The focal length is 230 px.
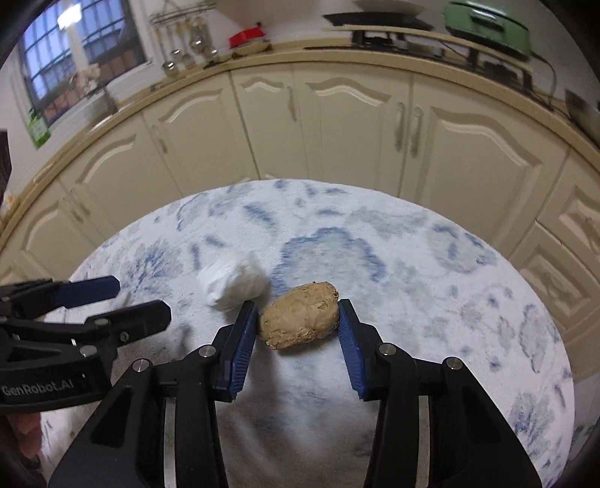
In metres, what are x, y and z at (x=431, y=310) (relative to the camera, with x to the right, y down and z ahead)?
(0.079, 0.037, 0.114)

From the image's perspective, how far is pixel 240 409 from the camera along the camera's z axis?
98 millimetres

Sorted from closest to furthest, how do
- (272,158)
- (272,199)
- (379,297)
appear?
(379,297) < (272,199) < (272,158)

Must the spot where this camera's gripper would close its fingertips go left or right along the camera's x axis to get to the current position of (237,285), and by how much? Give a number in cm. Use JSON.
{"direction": "left", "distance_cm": 2.9}

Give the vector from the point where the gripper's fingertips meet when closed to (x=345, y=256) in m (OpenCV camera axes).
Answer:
(0.032, -0.030, 0.017)

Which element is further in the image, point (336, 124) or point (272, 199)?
point (336, 124)

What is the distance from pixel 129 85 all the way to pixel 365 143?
1.355 metres

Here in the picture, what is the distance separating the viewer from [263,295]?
13.9 centimetres

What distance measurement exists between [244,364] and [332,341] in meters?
0.051

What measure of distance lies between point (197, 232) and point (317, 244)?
10.3cm

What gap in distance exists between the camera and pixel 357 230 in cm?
15.8

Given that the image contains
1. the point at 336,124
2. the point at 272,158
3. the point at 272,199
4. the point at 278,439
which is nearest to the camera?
the point at 278,439

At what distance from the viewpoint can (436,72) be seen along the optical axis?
0.310 meters

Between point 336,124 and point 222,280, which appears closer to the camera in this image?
point 222,280

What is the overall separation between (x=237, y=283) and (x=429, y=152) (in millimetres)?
577

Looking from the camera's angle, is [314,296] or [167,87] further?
[167,87]

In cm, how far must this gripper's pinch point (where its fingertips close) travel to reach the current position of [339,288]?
2.9

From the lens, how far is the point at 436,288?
0.121 m

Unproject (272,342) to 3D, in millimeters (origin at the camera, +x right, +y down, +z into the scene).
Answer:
(-10, 45, 103)

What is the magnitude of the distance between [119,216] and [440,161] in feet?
3.912

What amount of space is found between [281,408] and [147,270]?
5.99 inches

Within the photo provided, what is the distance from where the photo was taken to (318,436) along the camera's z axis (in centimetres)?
8.4

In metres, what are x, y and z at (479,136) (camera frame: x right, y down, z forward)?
(0.401, -0.240, 0.340)

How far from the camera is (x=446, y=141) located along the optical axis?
0.419 m

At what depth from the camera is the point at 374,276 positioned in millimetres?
134

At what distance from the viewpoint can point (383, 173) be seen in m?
0.644

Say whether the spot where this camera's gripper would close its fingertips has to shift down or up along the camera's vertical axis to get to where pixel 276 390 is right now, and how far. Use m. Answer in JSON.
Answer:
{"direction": "down", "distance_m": 0.037}
